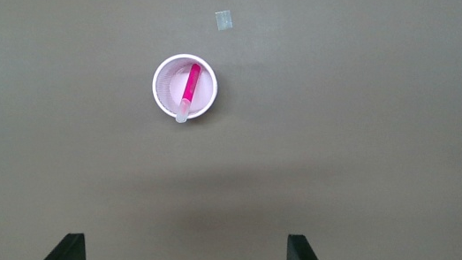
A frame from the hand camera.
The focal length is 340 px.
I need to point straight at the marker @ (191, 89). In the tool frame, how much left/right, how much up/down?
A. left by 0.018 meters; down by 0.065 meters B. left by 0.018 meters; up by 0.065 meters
B. left by 0.018 meters; up by 0.065 meters
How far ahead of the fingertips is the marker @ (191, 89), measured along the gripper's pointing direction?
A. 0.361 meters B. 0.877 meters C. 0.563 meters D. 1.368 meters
A. 0.361 meters
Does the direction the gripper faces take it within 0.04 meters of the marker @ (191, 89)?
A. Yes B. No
B. No
